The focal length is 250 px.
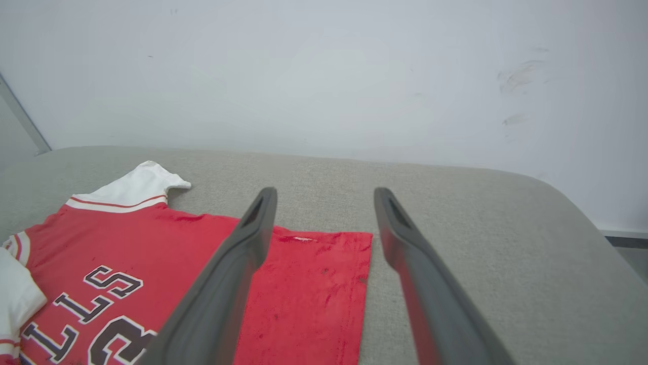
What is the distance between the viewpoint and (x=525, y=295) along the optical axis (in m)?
0.23

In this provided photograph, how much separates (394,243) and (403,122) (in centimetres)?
54.9

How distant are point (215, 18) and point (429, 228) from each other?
0.59 metres

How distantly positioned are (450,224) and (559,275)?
0.12 m

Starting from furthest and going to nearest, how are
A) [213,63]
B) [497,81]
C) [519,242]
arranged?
1. [213,63]
2. [497,81]
3. [519,242]

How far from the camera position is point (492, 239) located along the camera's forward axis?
28.5 cm

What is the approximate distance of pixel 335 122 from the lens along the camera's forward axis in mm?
612

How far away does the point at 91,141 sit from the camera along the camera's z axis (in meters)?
0.82

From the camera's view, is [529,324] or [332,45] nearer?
[529,324]

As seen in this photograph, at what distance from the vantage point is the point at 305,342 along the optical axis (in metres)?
0.20

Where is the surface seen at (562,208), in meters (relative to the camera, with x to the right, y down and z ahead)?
(0.342, 0.042, 0.337)

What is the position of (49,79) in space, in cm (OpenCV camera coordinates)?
(-83.4, -30.2, 71.1)

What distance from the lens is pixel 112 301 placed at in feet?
0.76

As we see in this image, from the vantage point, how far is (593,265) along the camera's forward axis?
0.25 meters

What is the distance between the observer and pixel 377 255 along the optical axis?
0.27m

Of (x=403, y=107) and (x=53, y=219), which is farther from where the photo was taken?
(x=403, y=107)

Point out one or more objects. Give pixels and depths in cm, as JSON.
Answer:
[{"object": "hem", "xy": [324, 284], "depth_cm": 23.9}]

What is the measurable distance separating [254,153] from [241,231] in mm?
424
